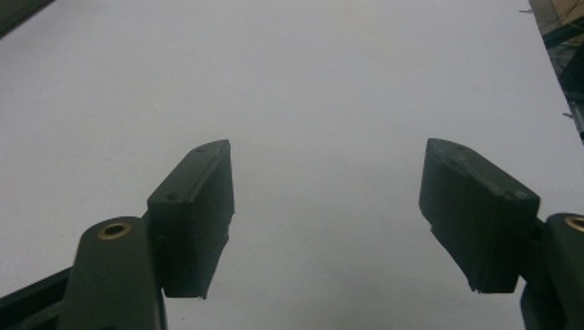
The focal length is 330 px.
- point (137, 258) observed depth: 2.5 inches
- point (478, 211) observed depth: 3.0 inches
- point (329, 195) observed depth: 6.2 inches
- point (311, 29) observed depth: 9.9 inches
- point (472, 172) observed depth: 3.2 inches
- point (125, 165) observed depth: 6.9 inches
